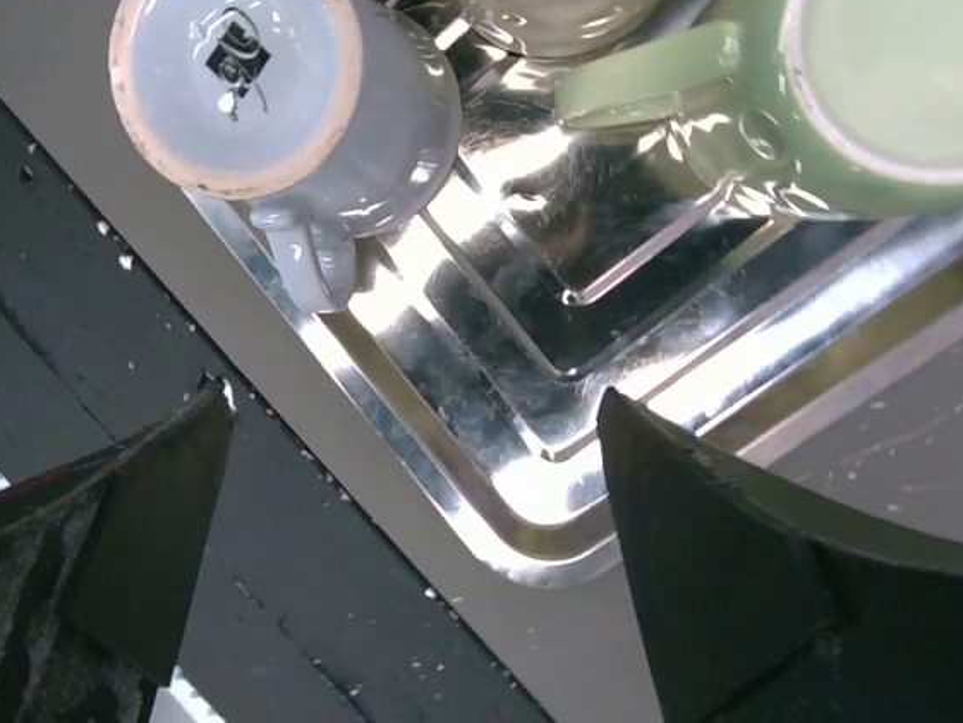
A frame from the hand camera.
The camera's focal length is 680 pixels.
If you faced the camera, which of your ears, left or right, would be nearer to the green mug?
left

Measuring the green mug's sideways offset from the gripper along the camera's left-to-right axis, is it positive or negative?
positive

